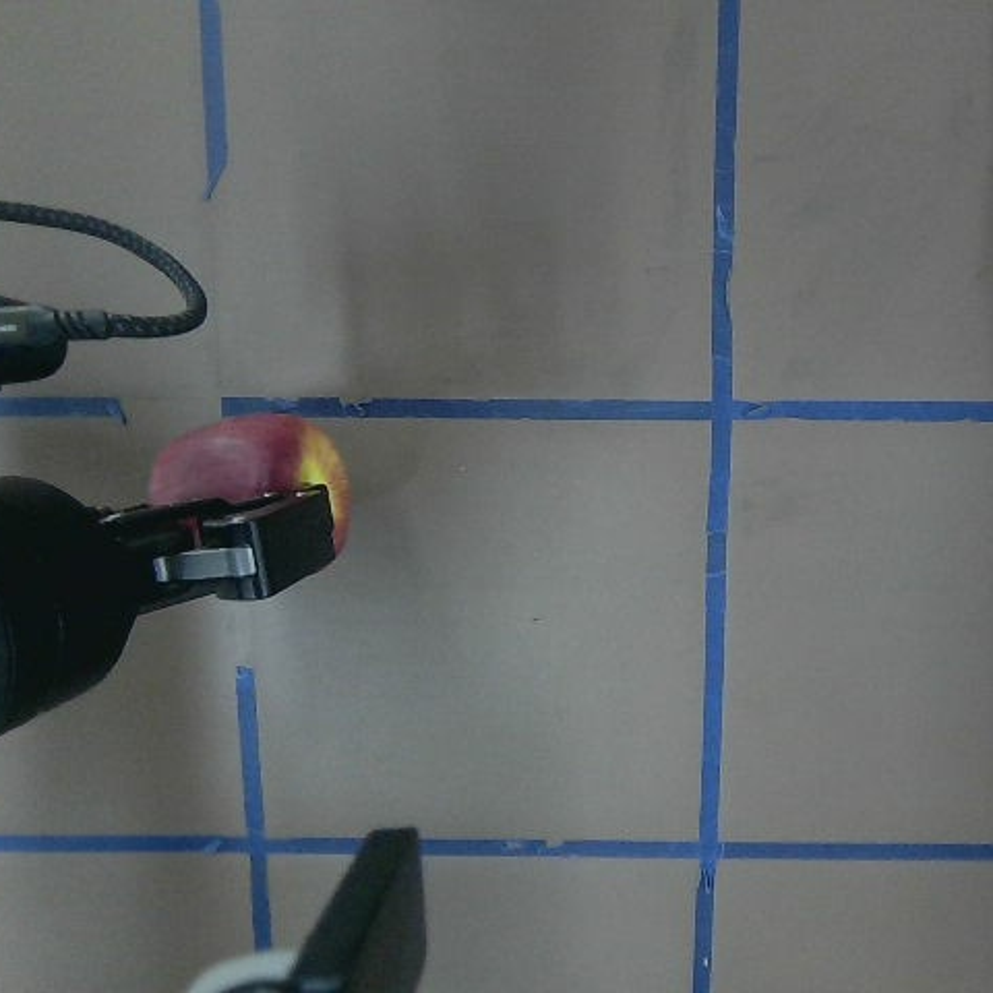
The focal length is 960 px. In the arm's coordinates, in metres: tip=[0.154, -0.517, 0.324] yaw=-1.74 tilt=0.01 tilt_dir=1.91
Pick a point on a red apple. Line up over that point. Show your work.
Red apple: at (249, 456)
Going straight down, the gripper lands at: (667, 535)
Error right in the image ~ -0.179 m
Error up in the image ~ 0.050 m
Image right, in the arm's axes = (cos(yaw), sin(yaw)) = (cos(-1.74), sin(-1.74)) = (-0.168, -0.986)
Image up, in the arm's axes = (-sin(yaw), cos(yaw)) = (0.986, -0.168)
Move = error right * image right + error up * image up = -0.179 * (-0.168, -0.986) + 0.050 * (0.986, -0.168) = (0.079, 0.168) m
New position = tip + move = (0.154, -0.517) + (0.079, 0.168) = (0.233, -0.349) m
Length of the move = sqrt(0.079**2 + 0.168**2) = 0.186 m
Lined up before moving (within 0.02 m)? 0.186 >= 0.02, so no
